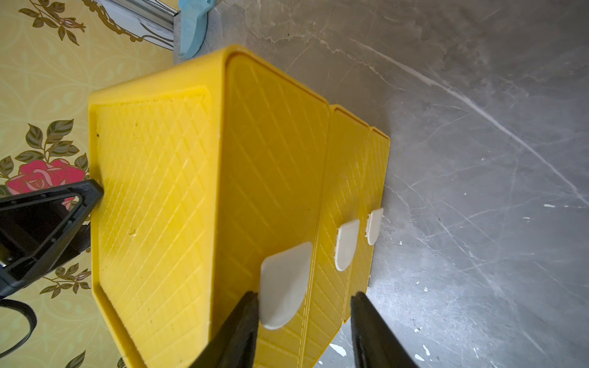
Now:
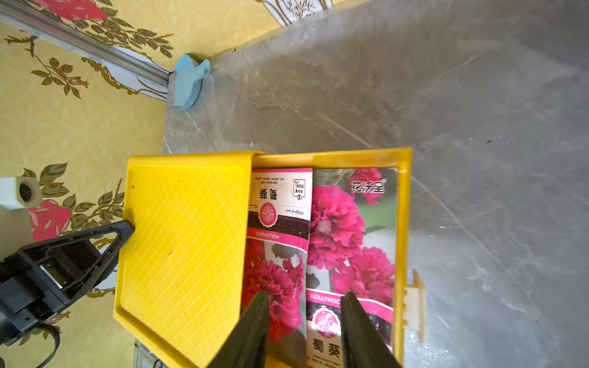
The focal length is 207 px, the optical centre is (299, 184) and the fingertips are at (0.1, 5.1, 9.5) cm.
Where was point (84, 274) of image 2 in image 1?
[37, 249]
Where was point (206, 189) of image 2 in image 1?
[165, 136]
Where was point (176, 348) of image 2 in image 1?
[144, 362]
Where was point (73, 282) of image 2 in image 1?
[23, 258]
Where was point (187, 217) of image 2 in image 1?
[147, 182]
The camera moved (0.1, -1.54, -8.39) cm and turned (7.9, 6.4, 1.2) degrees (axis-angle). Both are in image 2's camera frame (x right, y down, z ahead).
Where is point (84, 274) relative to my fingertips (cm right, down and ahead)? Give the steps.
Match in image 1: (37, 249)
Lens distortion: small
Without the rotation = (37, 249) rotated by (-7.9, -6.4, -1.2) degrees = (-53, 305)
Disparity in x = -53 - 84 = -137 px
Pixels from centre = -53 - 299 = -352 px
Depth = (focal length × move right - pixels from centre × move ahead) / disparity = (207 × 0.1 - (-352) × (-8.39)) / (-137) = (20.7 - 2953.28) / (-137) = -2932.58 / (-137) = 21.4 cm
Right of the camera ≈ -22.3 cm
Down from the camera ≈ 8.7 cm
From the fingertips = (right, down, depth) - fingertips = (-22.3, 8.7, 21.4) - (0.1, 5.1, 9.5) = (-22.4, 3.6, 11.9) cm
Would closing now pinch that exact spot? no
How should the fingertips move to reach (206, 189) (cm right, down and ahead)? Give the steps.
Match in image 1: (165, 136)
Lens distortion: small
Without the rotation = (165, 136) rotated by (-7.9, -6.4, -1.2) degrees = (132, 166)
Disparity in x = 132 - 206 = -74 px
Pixels from centre = 132 - 299 = -167 px
Depth = (focal length × move right - pixels from centre × move ahead) / disparity = (207 × 0.1 - (-167) × (-8.39)) / (-74) = (20.7 - 1401.13) / (-74) = -1380.43 / (-74) = 18.7 cm
Right of the camera = (x - centre x) × depth / focal length = (206 - 299) × 18.7 / 207 = -8.4 cm
Down from the camera = (y - centre y) × depth / focal length = (189 - 184) × 18.7 / 207 = 0.5 cm
From the fingertips = (right, down, depth) - fingertips = (-8.4, 0.5, 18.7) - (0.1, 5.1, 9.5) = (-8.5, -4.6, 9.2) cm
Would closing now pinch that exact spot? no
